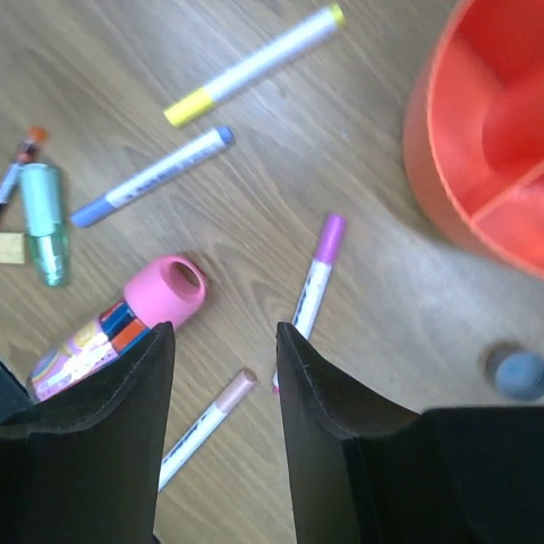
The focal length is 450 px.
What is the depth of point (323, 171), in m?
0.280
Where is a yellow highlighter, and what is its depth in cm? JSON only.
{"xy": [321, 25], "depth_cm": 26.2}
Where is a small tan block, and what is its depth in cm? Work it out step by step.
Position in the image: (3, 248)
Endpoints: (4, 232), (4, 263)
Size in the image = 263 - 232 = 31 px
Physical size ≈ 2.2 cm
Distance from the camera = focal length · physical size / size in the image = 450 · 2.2 / 31 = 31.9 cm
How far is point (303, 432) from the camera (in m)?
0.083
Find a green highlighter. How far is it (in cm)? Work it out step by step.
Position in the image: (41, 187)
Endpoints: (38, 163), (52, 286)
Size in the image = √((52 - 38)² + (286 - 163)²) = 124 px
Physical size ≈ 8.4 cm
Distance from the camera = focal length · physical size / size in the image = 450 · 8.4 / 124 = 30.5 cm
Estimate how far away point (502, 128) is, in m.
0.217
